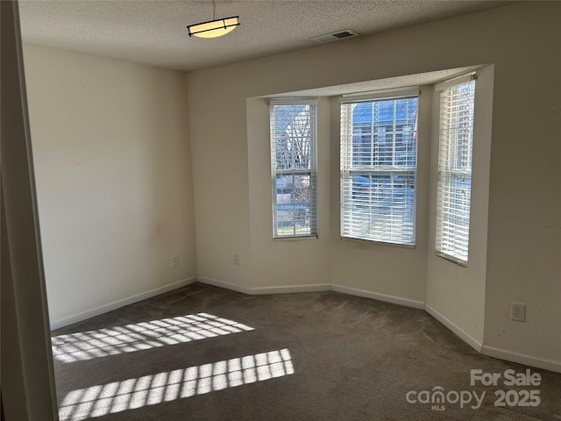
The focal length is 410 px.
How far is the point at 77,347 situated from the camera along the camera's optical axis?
3262 mm

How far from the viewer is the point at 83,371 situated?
2.90m

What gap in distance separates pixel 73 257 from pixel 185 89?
216 cm

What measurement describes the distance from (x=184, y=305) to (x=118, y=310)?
0.63 metres

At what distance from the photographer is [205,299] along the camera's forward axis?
4312mm

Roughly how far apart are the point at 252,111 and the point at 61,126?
176 centimetres

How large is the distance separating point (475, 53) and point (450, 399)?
7.51ft

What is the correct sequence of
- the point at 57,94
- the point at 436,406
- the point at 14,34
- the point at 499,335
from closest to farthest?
the point at 14,34 → the point at 436,406 → the point at 499,335 → the point at 57,94

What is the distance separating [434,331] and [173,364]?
2.11 m

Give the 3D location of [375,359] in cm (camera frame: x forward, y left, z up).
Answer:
(298, -69, -108)

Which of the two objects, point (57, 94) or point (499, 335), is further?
point (57, 94)

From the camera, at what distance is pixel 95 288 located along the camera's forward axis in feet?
12.9

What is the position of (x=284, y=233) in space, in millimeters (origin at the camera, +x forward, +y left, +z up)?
(4406, -42, -250)

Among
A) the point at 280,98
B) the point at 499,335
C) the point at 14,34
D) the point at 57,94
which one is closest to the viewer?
the point at 14,34

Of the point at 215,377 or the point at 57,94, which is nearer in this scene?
the point at 215,377

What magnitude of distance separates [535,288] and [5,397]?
9.93ft

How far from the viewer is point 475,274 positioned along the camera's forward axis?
3.08 metres

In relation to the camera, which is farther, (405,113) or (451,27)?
(405,113)

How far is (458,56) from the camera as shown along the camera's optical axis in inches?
115

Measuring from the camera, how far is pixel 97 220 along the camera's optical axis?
3.91 m

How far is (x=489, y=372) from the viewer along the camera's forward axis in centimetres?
276

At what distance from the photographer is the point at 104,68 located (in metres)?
3.86

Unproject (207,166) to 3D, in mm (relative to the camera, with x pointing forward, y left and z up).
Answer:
(4605, 824, 498)
